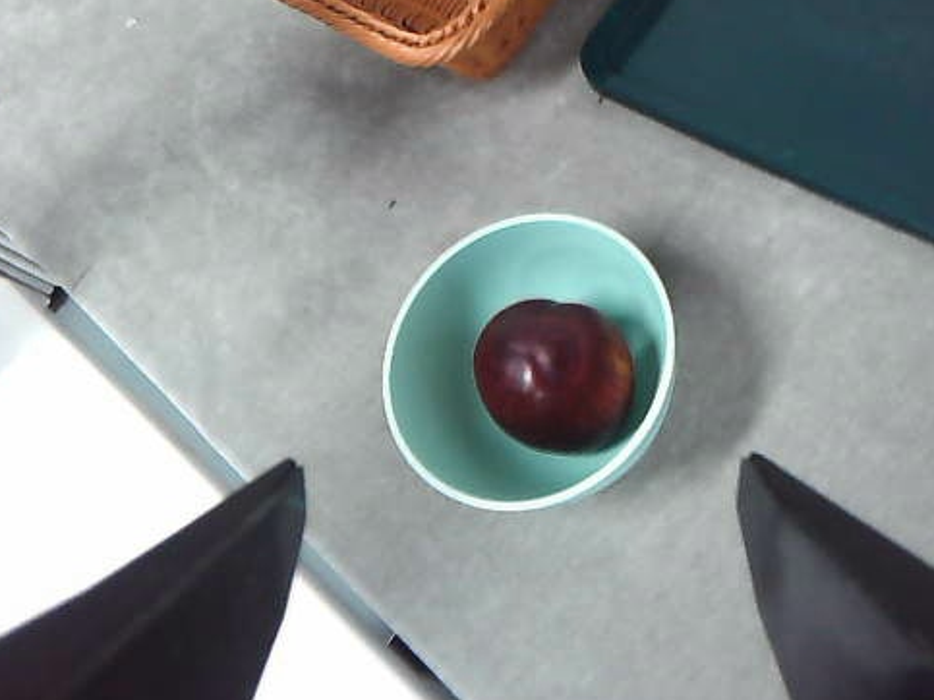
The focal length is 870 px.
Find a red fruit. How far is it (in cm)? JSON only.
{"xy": [554, 364], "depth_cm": 31.4}
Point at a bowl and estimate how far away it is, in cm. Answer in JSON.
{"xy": [563, 258], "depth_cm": 36.9}
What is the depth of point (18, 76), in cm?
64.0
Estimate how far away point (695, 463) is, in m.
0.345
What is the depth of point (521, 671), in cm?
33.5
